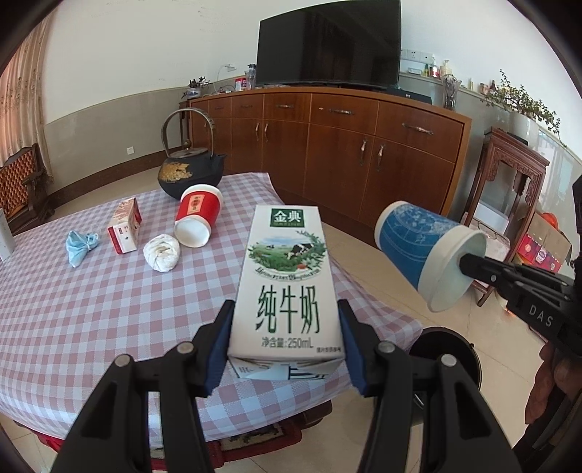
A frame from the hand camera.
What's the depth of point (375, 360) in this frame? Approx. 2.8 inches.
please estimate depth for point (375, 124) Approx. 32.3 inches.
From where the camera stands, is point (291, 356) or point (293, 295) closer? Point (291, 356).
